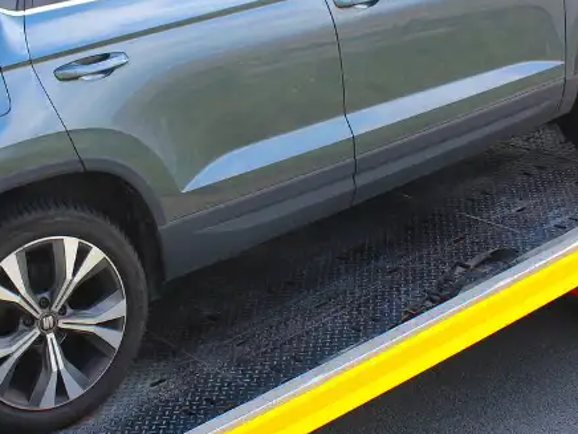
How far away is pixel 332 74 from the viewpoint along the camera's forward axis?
410 cm

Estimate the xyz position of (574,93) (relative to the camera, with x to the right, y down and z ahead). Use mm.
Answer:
(1141, -496, 5077)

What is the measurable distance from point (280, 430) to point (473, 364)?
5.50 feet

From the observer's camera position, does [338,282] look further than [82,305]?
Yes

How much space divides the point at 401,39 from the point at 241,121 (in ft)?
2.48

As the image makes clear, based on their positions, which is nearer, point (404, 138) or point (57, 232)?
point (57, 232)

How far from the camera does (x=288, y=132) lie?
4.02m

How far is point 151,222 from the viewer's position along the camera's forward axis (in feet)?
12.5

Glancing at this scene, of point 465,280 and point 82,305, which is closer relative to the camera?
point 82,305

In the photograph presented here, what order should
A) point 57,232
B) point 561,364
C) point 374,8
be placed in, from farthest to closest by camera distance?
point 561,364 → point 374,8 → point 57,232

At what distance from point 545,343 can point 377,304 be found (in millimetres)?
1335

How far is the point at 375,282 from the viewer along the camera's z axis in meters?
4.56

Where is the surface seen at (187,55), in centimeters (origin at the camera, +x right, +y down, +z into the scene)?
(-30, -48, 370)

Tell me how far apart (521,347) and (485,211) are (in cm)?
71

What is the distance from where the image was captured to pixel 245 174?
12.9ft

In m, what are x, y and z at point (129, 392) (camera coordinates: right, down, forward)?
(-0.50, 0.55, 3.95)

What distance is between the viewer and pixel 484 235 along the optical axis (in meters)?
4.80

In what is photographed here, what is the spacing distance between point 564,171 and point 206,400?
7.02 ft

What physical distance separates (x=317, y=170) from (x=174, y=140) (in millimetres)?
622

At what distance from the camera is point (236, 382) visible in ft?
13.1

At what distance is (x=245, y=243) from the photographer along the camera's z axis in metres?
4.06

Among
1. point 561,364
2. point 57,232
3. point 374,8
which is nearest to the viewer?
point 57,232

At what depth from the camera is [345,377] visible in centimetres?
382
